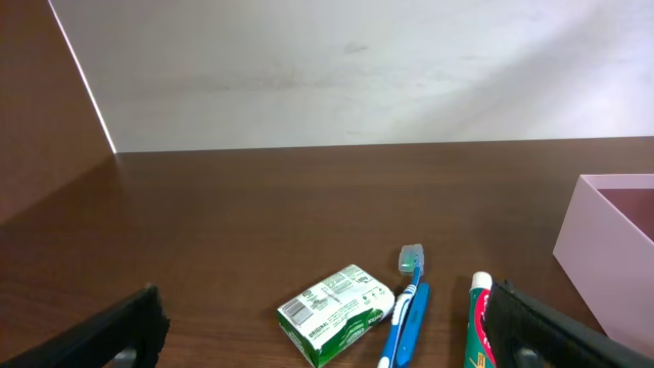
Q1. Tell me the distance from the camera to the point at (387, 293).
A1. approx. 0.280 m

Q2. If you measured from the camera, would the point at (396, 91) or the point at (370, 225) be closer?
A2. the point at (370, 225)

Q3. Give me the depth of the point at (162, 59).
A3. approx. 0.601 m

